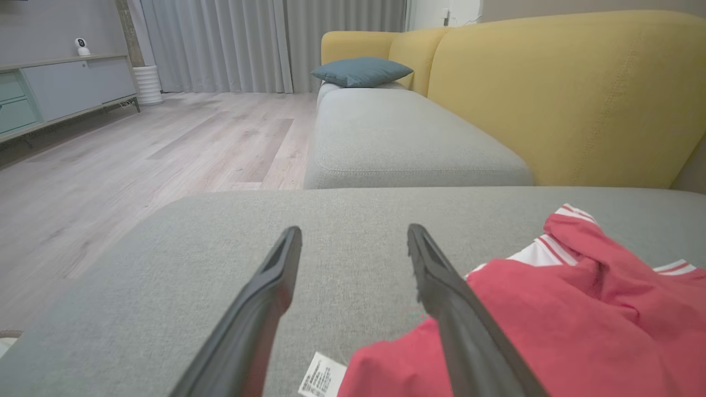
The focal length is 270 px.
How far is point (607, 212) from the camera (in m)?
0.383
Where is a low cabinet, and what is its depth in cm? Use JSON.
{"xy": [67, 89], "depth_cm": 174.1}
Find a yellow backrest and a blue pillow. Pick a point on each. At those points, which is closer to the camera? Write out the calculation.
Yellow backrest: at (551, 94), depth ≈ 65.2 cm
Blue pillow: at (361, 70), depth ≈ 159.3 cm
Comparison: 65.2 < 159.3
Closer: yellow backrest
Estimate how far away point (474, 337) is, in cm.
6.1
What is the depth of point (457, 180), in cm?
63.0
